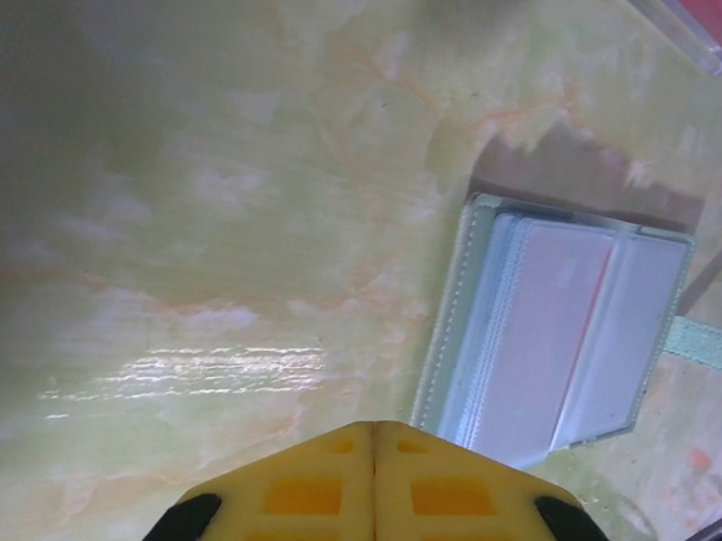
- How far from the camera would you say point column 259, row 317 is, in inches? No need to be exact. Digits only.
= 5
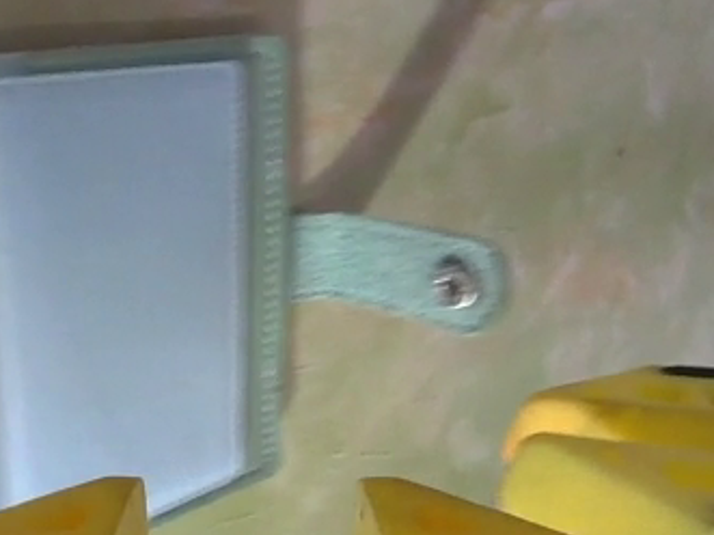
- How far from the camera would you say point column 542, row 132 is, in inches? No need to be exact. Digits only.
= 10
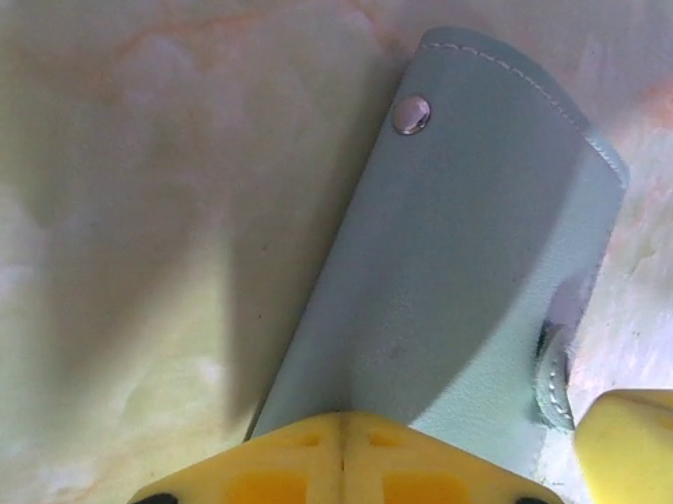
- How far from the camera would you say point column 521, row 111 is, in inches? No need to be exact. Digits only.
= 4
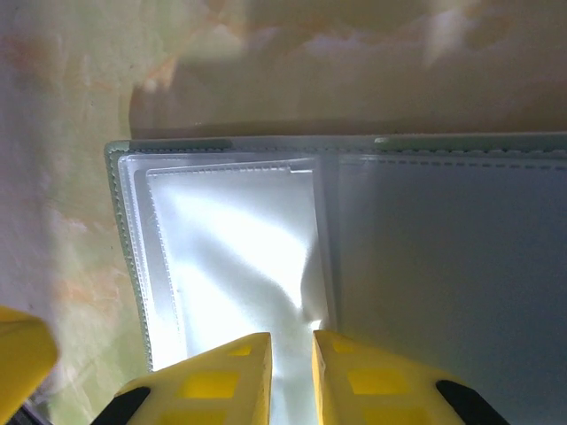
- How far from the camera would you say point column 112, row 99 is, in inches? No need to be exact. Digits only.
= 5
